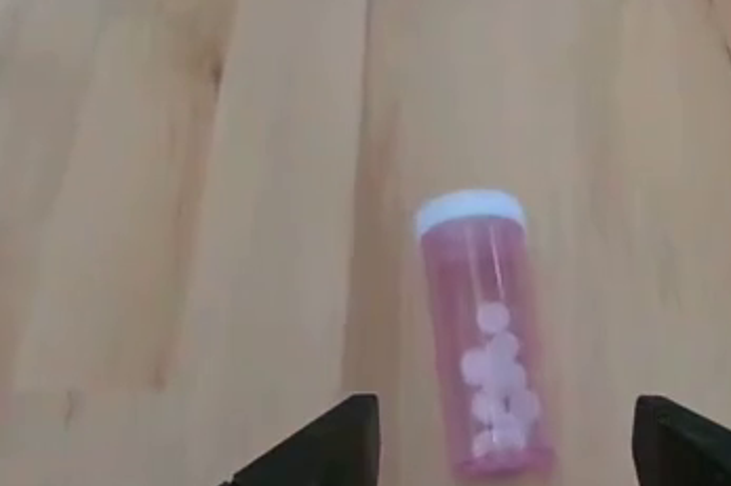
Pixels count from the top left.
Sighting down the gripper, is the small pink white-capped vial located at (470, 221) within 3.5 cm of that line?
(A) No (B) Yes
=> B
Would the small pink white-capped vial remain out ahead of the end effector after it moves 3.5 cm forward?
(A) Yes (B) No
=> A
